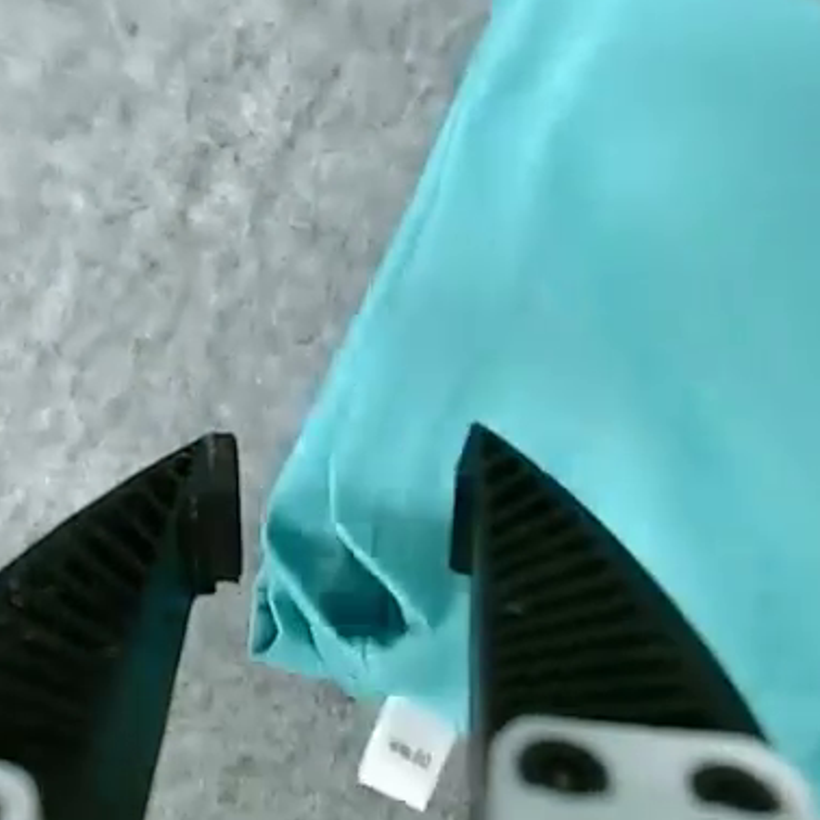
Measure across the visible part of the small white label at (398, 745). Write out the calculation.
Actual size: about 1.7 cm
Opposite edges: (371, 733), (444, 767)
Size in pixels = sqrt((444 - 371)^2 + (767 - 733)^2) = 81 px
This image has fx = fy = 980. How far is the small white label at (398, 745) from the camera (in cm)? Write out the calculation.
Depth = focal length * actual size / size in pixels = 980 * 1.7 / 81 = 20.6 cm
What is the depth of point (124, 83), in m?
0.160
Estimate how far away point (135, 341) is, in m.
0.175
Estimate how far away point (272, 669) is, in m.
0.199
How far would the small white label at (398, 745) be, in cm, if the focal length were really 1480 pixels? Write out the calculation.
Depth = focal length * actual size / size in pixels = 1480 * 1.7 / 81 = 31.1 cm
